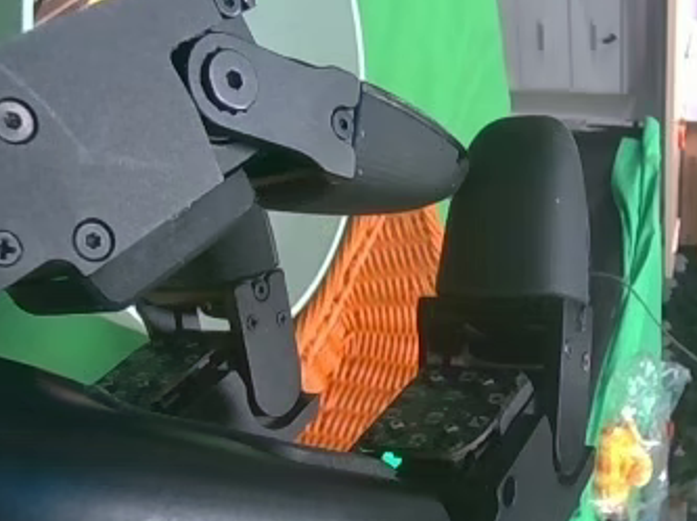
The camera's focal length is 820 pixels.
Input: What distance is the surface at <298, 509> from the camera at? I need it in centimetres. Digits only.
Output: 9
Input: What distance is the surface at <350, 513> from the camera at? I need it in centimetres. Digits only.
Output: 9
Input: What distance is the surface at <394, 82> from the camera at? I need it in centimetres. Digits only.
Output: 63
